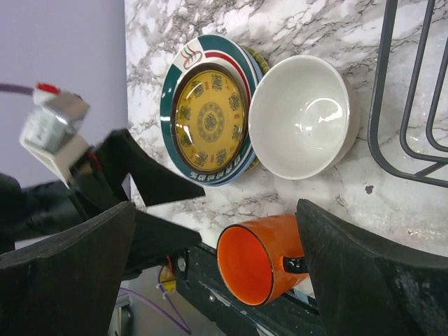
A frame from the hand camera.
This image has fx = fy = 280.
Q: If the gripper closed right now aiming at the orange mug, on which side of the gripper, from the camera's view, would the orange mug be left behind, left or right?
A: right
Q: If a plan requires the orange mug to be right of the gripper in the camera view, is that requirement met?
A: yes
